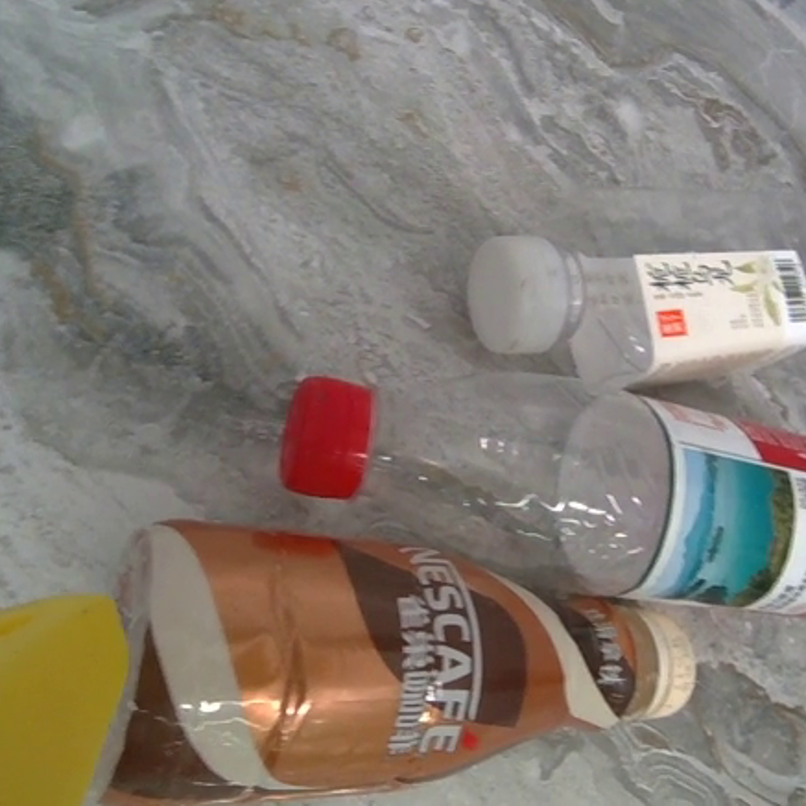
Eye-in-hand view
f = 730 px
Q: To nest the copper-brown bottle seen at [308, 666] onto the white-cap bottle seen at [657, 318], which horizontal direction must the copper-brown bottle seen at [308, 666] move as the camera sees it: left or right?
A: right
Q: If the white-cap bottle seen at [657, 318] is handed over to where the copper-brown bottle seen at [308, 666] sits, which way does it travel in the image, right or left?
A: left
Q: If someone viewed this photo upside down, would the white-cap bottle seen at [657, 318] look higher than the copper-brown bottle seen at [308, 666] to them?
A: no
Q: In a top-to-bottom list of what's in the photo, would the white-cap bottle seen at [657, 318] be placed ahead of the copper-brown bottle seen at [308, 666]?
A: yes
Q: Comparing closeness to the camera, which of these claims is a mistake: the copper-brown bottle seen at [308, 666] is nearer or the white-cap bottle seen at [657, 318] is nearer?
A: the white-cap bottle is nearer
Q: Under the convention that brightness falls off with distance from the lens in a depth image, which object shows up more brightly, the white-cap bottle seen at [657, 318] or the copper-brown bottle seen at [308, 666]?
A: the copper-brown bottle
